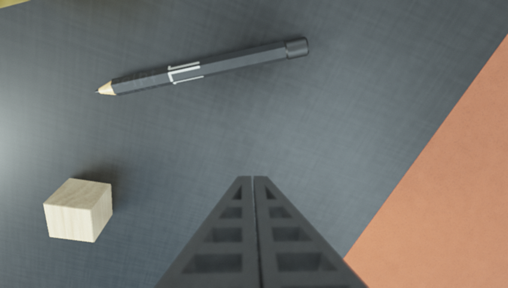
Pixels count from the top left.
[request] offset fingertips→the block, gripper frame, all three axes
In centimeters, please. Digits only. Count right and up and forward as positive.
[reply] [-10.3, -5.2, 5.2]
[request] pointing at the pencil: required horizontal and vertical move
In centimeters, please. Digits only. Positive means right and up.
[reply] [-2.1, 3.0]
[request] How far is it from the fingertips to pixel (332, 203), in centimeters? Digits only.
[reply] 11.9
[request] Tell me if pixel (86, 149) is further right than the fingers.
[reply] no
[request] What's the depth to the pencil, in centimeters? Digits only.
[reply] 14.7
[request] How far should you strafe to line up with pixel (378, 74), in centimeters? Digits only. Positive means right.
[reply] 7.6
